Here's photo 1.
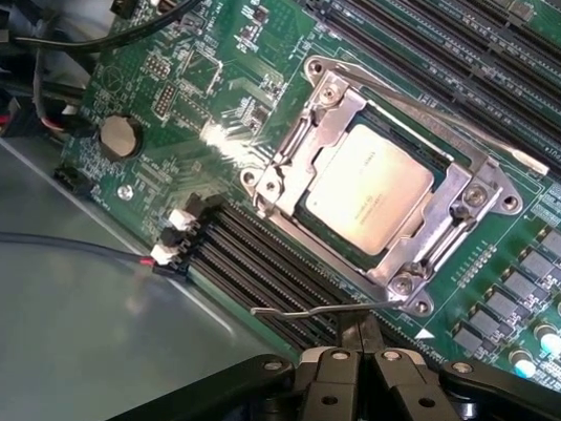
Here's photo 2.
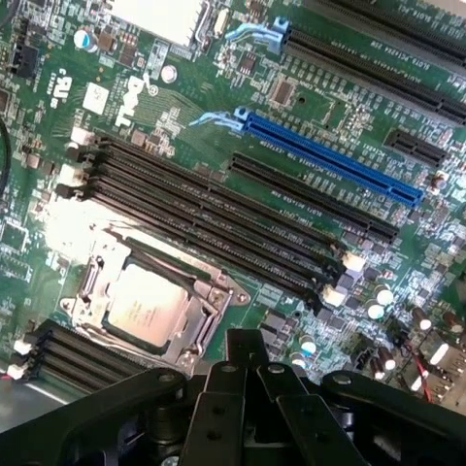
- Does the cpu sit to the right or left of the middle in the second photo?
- left
